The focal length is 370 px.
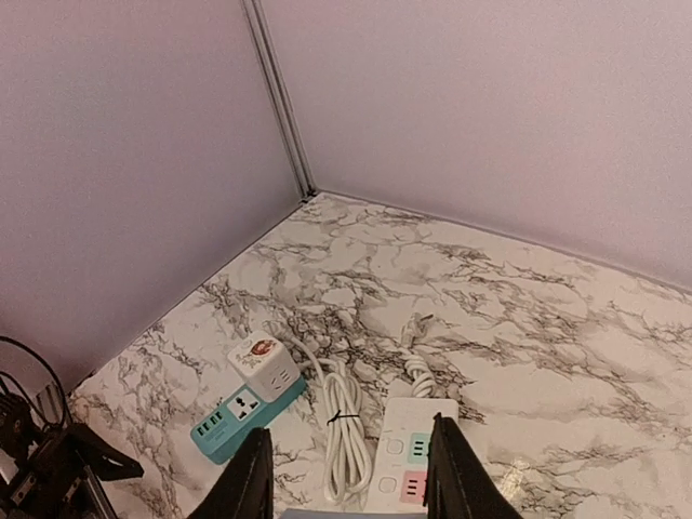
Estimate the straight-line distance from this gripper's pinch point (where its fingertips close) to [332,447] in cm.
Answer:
31.7

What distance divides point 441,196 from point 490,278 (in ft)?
0.674

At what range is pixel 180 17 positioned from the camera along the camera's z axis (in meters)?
0.571

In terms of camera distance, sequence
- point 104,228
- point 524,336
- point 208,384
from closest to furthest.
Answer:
point 524,336 → point 208,384 → point 104,228

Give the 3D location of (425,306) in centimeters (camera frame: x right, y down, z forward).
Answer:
(12.6, 7.1, 51.8)

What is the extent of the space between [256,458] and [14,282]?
66.1 cm

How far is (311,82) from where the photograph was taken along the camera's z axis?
0.713m

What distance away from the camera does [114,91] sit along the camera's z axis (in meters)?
0.530

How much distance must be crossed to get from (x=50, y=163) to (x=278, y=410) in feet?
1.746

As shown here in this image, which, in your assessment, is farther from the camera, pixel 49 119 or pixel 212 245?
pixel 212 245

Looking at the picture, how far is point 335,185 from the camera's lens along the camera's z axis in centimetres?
85.7

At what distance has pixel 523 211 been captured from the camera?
566 mm

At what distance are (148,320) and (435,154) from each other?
0.646 m

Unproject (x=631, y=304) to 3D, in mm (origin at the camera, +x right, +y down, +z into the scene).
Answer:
(420, 68, 413)

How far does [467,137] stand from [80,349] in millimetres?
800

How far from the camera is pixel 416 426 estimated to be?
35.2cm

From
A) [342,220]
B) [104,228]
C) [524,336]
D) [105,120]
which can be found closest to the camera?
[524,336]

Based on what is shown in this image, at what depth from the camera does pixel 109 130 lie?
21.49 inches

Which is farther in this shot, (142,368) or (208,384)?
(142,368)

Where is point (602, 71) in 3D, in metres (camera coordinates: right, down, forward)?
(0.343, -0.239, 0.356)

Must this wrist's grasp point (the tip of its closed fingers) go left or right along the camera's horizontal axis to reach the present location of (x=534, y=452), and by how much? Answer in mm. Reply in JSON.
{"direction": "right", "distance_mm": 206}

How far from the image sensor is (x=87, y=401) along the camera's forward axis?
1.652 feet

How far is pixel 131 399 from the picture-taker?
49.5 centimetres

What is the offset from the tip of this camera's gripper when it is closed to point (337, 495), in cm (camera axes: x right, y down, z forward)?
(0.0, 19.6, 24.1)

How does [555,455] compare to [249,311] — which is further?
[249,311]

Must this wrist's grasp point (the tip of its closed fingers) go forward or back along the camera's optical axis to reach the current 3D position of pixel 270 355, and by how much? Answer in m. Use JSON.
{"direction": "forward", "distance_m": 0.301}

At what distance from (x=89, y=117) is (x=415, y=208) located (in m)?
0.639
